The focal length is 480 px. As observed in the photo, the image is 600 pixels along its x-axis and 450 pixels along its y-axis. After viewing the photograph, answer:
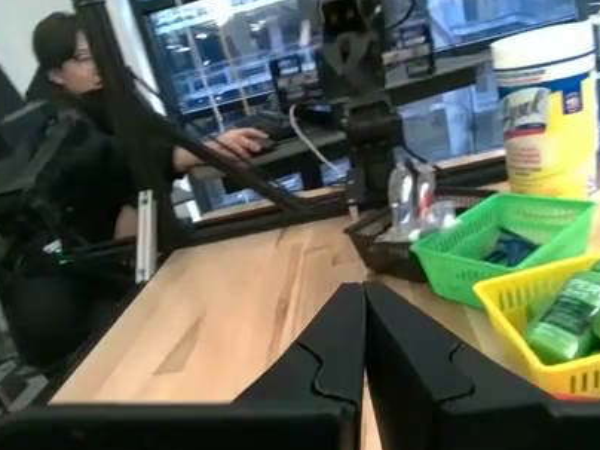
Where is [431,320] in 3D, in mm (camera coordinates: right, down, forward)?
(23, 16, 83)

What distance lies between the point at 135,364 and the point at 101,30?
50.0 cm

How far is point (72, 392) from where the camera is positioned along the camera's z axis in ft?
1.628

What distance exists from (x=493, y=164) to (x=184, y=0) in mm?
3214

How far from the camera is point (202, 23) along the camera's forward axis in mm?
3450

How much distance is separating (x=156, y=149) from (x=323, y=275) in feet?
1.258

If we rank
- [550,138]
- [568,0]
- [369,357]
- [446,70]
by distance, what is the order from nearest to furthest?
[369,357], [550,138], [446,70], [568,0]

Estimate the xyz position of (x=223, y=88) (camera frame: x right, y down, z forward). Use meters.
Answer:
(-0.558, -1.007, 3.562)

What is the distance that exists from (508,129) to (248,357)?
41.0cm

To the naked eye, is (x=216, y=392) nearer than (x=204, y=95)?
Yes

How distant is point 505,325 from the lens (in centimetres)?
31.0

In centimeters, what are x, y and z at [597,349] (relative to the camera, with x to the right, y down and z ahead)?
(19.3, 8.1, 30.3)

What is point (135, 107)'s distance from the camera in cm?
77.8

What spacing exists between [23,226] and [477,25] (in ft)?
10.702

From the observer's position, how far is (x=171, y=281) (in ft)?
2.352

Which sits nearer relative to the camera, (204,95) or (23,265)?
(23,265)

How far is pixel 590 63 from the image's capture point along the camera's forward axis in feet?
1.718

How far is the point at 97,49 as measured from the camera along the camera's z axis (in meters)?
0.737

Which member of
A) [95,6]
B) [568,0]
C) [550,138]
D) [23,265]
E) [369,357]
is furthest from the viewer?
[568,0]

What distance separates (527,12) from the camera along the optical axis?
3.198 meters

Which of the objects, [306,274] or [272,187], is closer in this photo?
[306,274]

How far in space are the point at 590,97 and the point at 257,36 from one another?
3179 millimetres

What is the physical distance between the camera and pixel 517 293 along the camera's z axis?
357 millimetres
